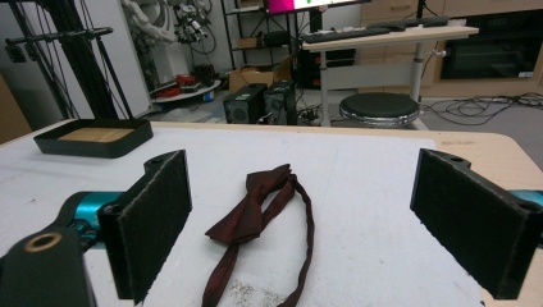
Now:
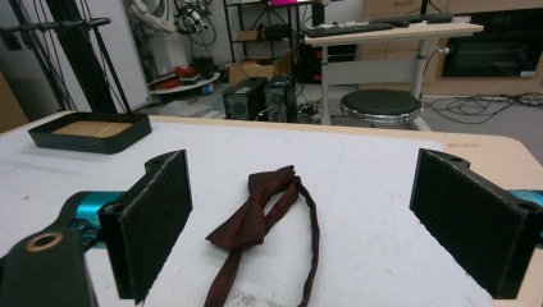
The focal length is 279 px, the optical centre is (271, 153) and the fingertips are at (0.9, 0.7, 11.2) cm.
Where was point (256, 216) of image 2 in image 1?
[253, 212]
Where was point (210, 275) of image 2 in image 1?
[209, 268]
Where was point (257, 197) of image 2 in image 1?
[254, 194]
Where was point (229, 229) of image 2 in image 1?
[228, 225]
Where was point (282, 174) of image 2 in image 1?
[278, 172]
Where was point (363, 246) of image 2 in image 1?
[356, 238]
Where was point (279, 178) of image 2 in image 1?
[276, 176]
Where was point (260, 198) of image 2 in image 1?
[257, 195]
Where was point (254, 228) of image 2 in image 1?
[251, 223]
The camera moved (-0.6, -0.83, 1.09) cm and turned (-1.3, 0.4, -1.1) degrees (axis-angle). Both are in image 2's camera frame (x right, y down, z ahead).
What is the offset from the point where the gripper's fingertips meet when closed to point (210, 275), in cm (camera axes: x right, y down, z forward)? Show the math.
Same point in image 1: (209, 268)
Lens distortion: small
With the camera's turn undone = (209, 268) rotated by (1.3, -0.4, 1.1) degrees = (205, 260)
Parallax in y = 260 - 275 = -15 px
Pixels from centre = 260 - 153 = 107 px
Depth = (focal length · move down - pixels from centre · move ahead) / parallax = (279 · (-0.83) - 107 · 1.09) / (-15) = (-231.57 - 116.63) / (-15) = -348.2 / (-15) = 23.2 cm
Right of the camera = (x - centre x) · depth / focal length = (210 - 271) · 23.2 / 279 = -5.1 cm
Down from the camera = (y - centre y) · depth / focal length = (275 - 153) · 23.2 / 279 = 10.1 cm
Offset = (right, down, depth) - fingertips = (-5.1, 10.1, 23.2) - (0.9, 0.7, 11.2) = (-6.0, 9.4, 12.0) cm
If I closed now, would that point be between the fingertips? no
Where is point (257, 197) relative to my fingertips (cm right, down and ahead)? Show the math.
Same point in image 1: (254, 194)
Lens distortion: small
With the camera's turn undone = (254, 194) rotated by (1.3, -0.4, 1.1) degrees = (251, 187)
Parallax in y = 187 - 197 = -10 px
Pixels from centre = 187 - 153 = 34 px
Depth = (focal length · move down - pixels from centre · move ahead) / parallax = (279 · (-0.83) - 34 · 1.09) / (-10) = (-231.57 - 37.06) / (-10) = -268.63 / (-10) = 26.9 cm
Right of the camera = (x - centre x) · depth / focal length = (257 - 271) · 26.9 / 279 = -1.3 cm
Down from the camera = (y - centre y) · depth / focal length = (197 - 153) · 26.9 / 279 = 4.2 cm
Offset = (right, down, depth) - fingertips = (-1.3, 4.2, 26.9) - (0.9, 0.7, 11.2) = (-2.2, 3.5, 15.7) cm
If I closed now, would that point be between the fingertips? no
